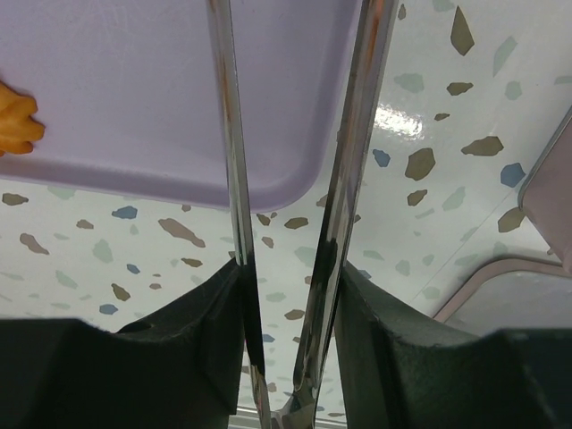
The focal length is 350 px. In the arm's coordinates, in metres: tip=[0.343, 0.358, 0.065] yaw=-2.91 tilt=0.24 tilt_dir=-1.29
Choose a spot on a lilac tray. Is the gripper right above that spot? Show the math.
Lilac tray: pixel (118, 71)
Spot straight below the gripper: (291, 208)
Offset right in the image ≈ -0.073 m
Offset up in the image ≈ 0.066 m
Image right, in the arm's axes = (cos(yaw), sin(yaw)) = (cos(-2.91), sin(-2.91)) = (-0.973, -0.230)
Image up, in the arm's axes = (-sin(yaw), cos(yaw)) = (0.230, -0.973)
Move = offset right × image right + offset up × image up = -0.073 × (-0.973, -0.230) + 0.066 × (0.230, -0.973) = (0.086, -0.047) m
New position = tip + move = (0.343, 0.358) + (0.086, -0.047) = (0.429, 0.311) m
Distance to move = √(0.086² + (-0.047)²) = 0.098 m
Lined up (within 0.02 m)? 0.098 ≥ 0.02, so no
